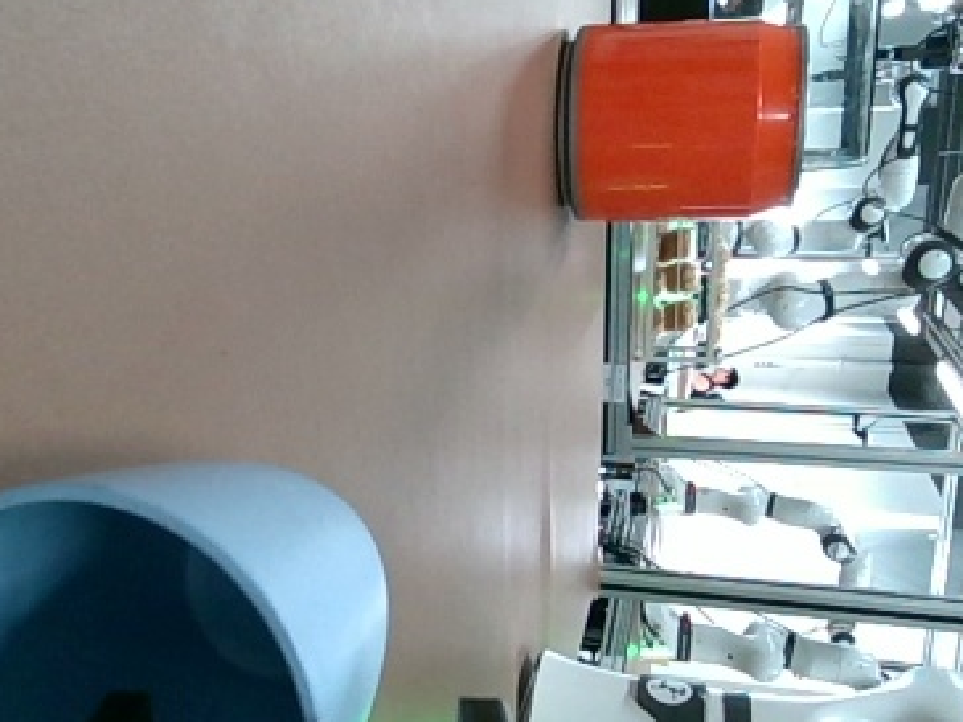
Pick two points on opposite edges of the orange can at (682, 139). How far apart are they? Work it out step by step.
True size ≈ 17.0 cm
Opposite edges: (682, 22), (682, 215)
Size in pixels = 215 - 22 = 193 px
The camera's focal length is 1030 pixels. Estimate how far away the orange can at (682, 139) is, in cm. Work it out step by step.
Depth = focal length · true size / size in pixels = 1030 · 17.0 / 193 = 90.7 cm
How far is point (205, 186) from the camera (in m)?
0.271
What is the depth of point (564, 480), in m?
1.079
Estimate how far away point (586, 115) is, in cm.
91.4
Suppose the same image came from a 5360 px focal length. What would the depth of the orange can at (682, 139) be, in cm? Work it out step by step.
Depth = focal length · true size / size in pixels = 5360 · 17.0 / 193 = 472.1 cm
